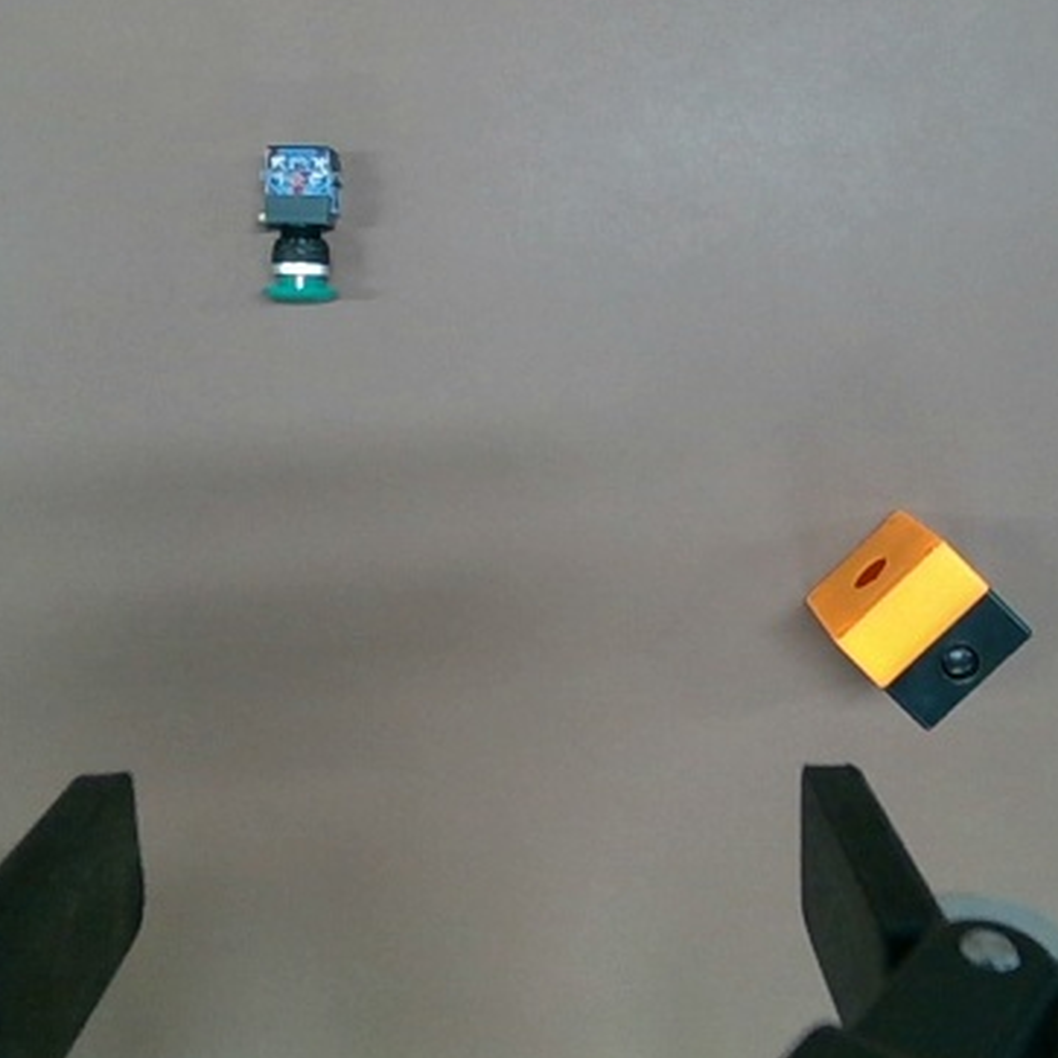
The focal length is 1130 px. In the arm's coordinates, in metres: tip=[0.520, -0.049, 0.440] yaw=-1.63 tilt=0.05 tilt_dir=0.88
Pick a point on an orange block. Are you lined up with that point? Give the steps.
Orange block: pixel (899, 593)
Where the gripper would land: (552, 416)
Offset right in the image ≈ 0.168 m
Offset up in the image ≈ -0.079 m
Image right, in the arm's axes = (cos(yaw), sin(yaw)) = (cos(-1.63), sin(-1.63)) = (-0.059, -0.998)
Image up, in the arm's axes = (-sin(yaw), cos(yaw)) = (0.998, -0.059)
Move = offset right × image right + offset up × image up = 0.168 × (-0.059, -0.998) + (-0.079) × (0.998, -0.059) = (-0.089, -0.163) m
New position = tip + move = (0.520, -0.049) + (-0.089, -0.163) = (0.431, -0.212) m
Distance to move = √((-0.089)² + (-0.163)²) = 0.186 m
Lined up (within 0.02 m)? 0.186 ≥ 0.02, so no
